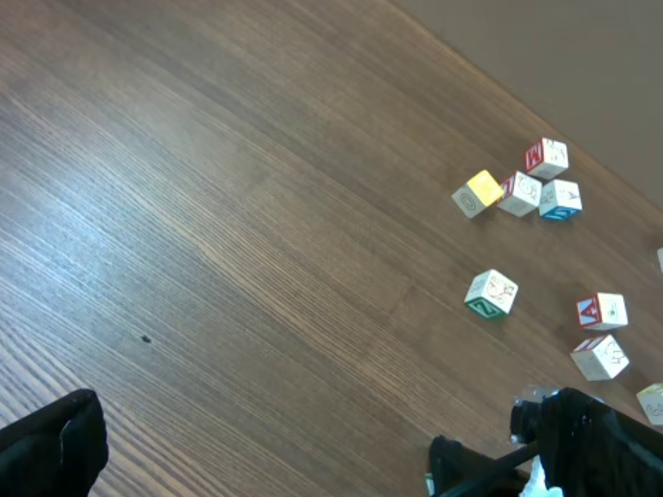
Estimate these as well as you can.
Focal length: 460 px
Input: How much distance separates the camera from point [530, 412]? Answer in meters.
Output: 0.252 m
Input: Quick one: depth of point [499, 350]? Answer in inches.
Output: 16.5 in
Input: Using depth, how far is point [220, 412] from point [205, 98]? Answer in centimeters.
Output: 27.5 cm
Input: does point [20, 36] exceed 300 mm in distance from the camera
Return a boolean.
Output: true
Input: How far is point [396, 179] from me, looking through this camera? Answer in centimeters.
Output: 45.3 cm
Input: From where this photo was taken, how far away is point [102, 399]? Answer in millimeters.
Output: 319 mm
